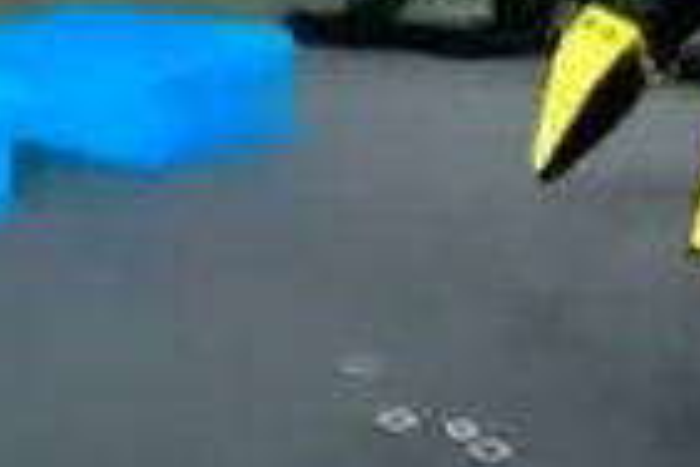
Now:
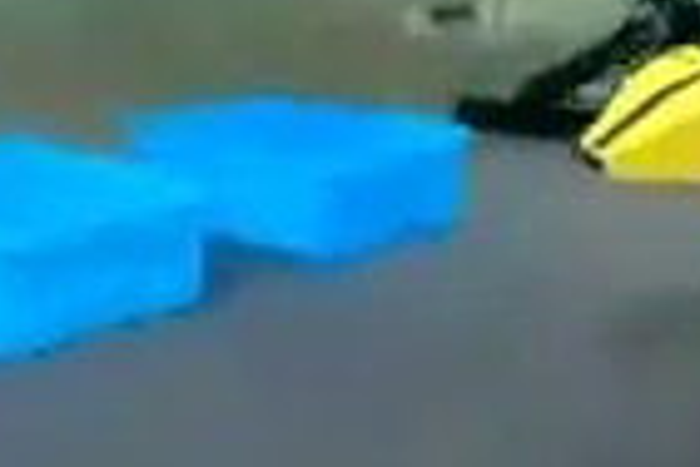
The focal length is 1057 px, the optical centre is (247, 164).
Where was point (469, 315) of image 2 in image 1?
[296, 221]
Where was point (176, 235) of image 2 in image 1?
out of view
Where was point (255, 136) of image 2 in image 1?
[83, 52]
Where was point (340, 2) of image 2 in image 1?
out of view
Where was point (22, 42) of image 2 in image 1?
out of view
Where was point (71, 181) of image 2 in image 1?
out of view
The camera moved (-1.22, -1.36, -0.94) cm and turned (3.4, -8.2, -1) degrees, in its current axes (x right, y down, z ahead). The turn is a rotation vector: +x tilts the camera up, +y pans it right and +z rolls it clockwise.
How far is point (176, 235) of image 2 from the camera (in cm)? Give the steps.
Same point in image 1: out of view, so can't triangulate
Depth ≈ 43.9 cm
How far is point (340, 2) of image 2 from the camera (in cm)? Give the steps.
Same point in image 1: out of view, so can't triangulate
Depth ≈ 99.4 cm
